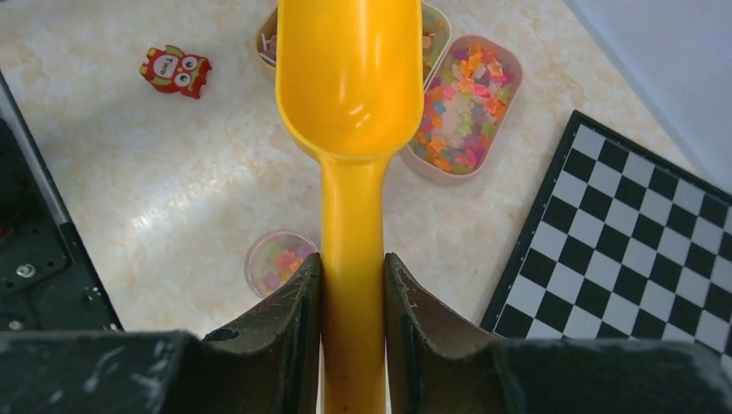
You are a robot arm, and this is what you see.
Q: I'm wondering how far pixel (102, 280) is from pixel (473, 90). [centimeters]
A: The straight-line distance between pixel (473, 90) and pixel (102, 280) is 48.0 cm.
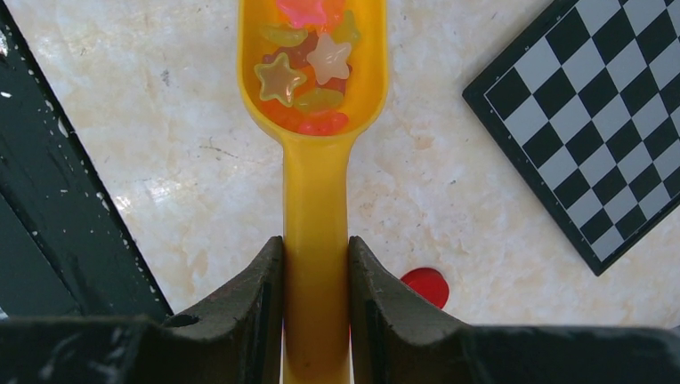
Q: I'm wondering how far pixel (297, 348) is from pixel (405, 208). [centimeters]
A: The straight-line distance between pixel (405, 208) and pixel (297, 348) is 28.0 cm.
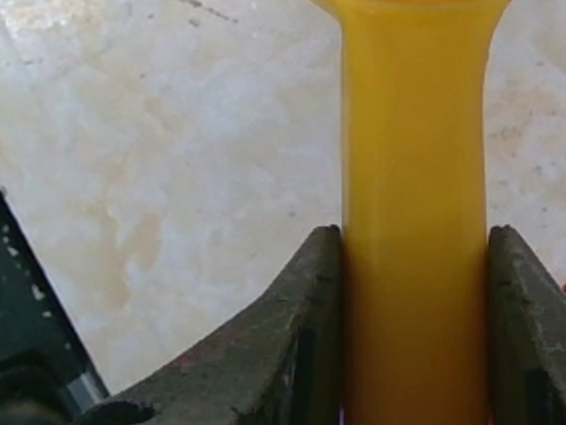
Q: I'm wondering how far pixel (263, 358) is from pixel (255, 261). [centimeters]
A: The straight-line distance between pixel (255, 261) and pixel (263, 358) is 31.1 cm.
